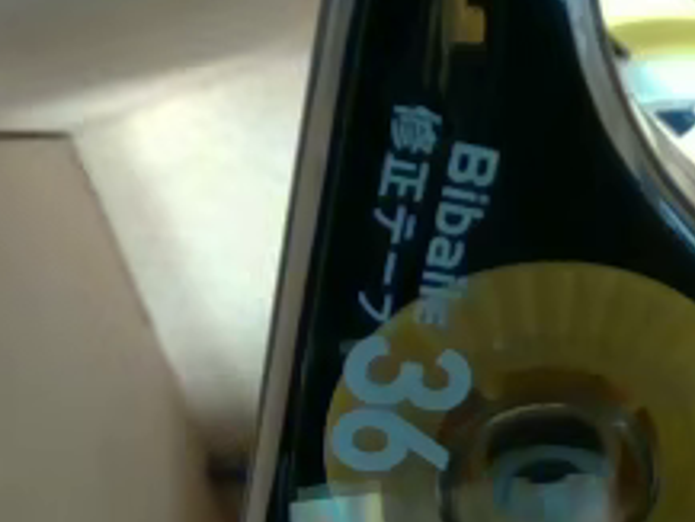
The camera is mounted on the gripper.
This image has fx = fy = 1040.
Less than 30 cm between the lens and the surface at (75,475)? Yep
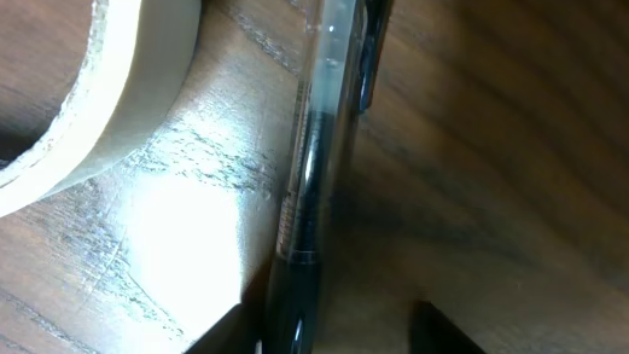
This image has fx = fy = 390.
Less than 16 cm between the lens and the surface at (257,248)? Yep
